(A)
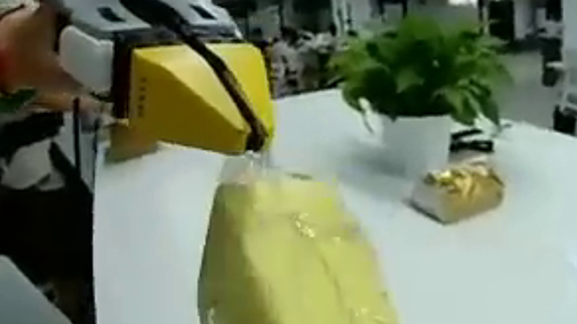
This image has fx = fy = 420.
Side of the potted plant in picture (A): right.
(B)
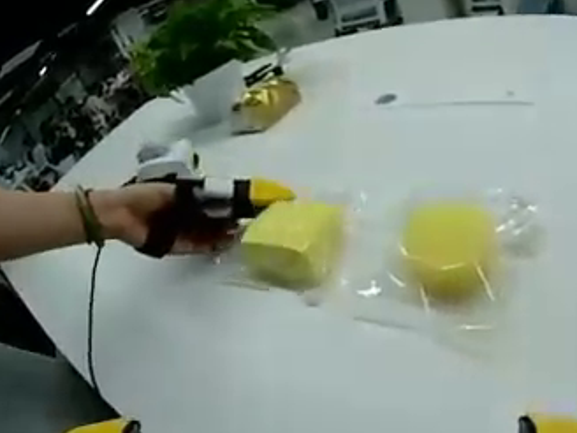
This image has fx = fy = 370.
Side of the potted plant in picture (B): left.
